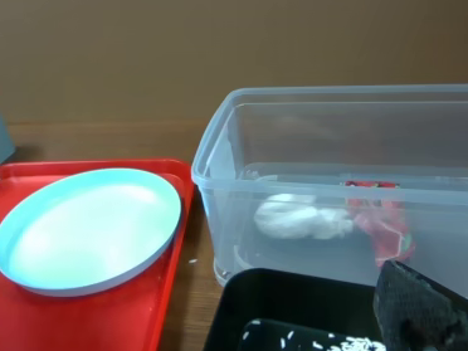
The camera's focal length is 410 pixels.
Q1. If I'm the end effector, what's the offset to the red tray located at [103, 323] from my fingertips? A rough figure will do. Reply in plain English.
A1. 6 cm to the left, 19 cm down and 15 cm forward from the fingertips.

